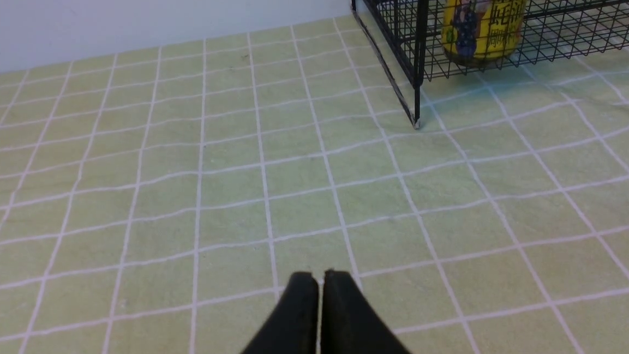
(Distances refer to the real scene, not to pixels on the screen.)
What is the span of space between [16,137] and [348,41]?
0.34 m

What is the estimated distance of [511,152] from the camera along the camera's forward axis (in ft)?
1.22

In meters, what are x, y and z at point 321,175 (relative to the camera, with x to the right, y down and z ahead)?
(0.005, -0.001, 0.371)

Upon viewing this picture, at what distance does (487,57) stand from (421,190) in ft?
0.48

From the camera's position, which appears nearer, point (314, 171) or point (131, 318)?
point (131, 318)

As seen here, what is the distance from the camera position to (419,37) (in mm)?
352

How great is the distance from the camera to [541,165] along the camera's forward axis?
358 mm

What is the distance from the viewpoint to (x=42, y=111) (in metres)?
0.48

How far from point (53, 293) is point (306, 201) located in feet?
0.57

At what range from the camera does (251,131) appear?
0.42 meters

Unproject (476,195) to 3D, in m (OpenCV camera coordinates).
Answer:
(0.112, 0.012, 0.341)

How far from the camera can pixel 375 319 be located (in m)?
0.09

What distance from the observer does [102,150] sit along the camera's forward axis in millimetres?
420

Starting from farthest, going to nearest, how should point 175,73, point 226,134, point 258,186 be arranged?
point 175,73 → point 226,134 → point 258,186

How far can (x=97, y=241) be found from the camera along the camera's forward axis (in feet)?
1.11

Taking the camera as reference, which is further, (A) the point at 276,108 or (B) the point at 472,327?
(A) the point at 276,108

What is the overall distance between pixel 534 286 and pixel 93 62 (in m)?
0.49

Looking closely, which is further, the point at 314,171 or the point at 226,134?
the point at 226,134

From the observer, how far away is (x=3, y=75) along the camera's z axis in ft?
1.79

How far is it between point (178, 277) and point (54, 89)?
310 millimetres

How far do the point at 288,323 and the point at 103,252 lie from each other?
0.28 m

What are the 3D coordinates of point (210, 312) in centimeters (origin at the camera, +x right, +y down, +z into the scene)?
(-6.1, 8.0, 28.8)

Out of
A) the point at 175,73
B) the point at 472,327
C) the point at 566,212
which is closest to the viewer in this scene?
the point at 472,327
